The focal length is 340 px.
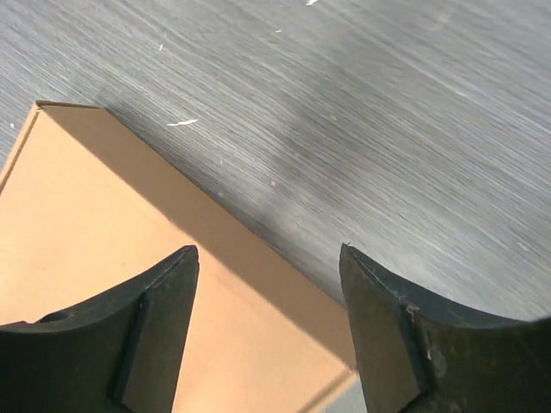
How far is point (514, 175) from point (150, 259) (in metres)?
0.241

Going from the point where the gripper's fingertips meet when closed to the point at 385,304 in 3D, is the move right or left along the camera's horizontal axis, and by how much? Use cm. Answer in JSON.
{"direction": "right", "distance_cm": 3.2}

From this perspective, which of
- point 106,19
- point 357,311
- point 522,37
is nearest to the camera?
point 357,311

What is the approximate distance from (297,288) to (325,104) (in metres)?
0.130

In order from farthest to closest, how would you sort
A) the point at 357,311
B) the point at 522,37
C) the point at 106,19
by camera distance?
the point at 106,19
the point at 522,37
the point at 357,311

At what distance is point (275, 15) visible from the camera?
225mm

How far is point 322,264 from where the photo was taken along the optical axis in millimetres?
258

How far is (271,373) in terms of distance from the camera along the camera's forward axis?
213 millimetres

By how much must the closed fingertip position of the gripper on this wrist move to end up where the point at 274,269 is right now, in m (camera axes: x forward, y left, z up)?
(0.091, -0.005, -0.024)

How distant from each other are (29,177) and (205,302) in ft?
0.467

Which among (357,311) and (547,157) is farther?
(547,157)

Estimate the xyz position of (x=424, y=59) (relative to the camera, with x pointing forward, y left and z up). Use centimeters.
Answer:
(21.3, -9.7, 9.6)

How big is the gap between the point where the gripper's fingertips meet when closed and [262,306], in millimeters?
70

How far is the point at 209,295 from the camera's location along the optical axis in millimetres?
211

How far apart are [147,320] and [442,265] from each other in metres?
0.216

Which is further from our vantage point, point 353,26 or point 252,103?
point 252,103

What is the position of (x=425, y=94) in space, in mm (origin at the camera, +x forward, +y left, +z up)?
(217, -100, 75)

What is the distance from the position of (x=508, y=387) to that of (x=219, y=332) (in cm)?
18.7

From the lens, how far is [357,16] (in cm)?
21.5

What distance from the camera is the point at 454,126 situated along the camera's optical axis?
0.218 m

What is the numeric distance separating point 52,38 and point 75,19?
2.6 cm

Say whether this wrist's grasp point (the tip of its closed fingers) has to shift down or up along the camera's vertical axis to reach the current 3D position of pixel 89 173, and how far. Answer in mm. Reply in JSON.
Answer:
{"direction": "up", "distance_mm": 41}

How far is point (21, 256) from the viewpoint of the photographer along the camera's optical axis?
0.777 ft

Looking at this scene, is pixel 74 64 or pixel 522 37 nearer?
pixel 522 37

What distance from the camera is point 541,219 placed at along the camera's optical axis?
21.9 centimetres

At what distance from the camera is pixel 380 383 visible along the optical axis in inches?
3.72

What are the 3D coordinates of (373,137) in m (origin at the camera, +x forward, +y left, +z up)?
(0.230, -0.070, 0.050)
